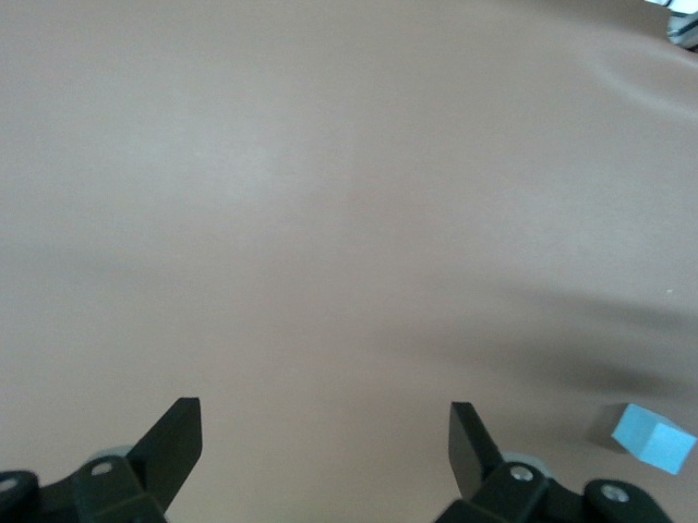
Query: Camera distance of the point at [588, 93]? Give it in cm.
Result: Close to 57.2 cm.
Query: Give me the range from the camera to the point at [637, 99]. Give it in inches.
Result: About 22.4 in.
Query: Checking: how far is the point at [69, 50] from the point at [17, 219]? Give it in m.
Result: Roughly 0.256 m.
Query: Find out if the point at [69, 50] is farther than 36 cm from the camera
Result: Yes
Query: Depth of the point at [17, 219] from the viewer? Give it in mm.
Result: About 620 mm from the camera.
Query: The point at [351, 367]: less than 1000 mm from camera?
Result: Yes
